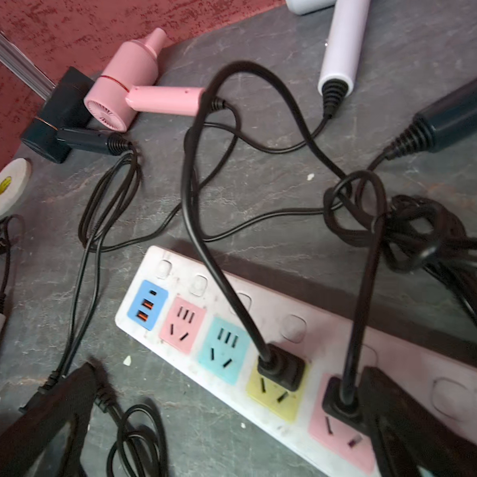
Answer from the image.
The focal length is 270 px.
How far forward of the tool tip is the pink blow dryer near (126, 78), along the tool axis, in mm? Around 380 mm.
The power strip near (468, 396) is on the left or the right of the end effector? Right.
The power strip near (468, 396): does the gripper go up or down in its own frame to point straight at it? Down.
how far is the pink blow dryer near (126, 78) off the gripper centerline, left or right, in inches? Left by 6 in.
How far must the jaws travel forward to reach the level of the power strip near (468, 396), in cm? Around 2 cm.
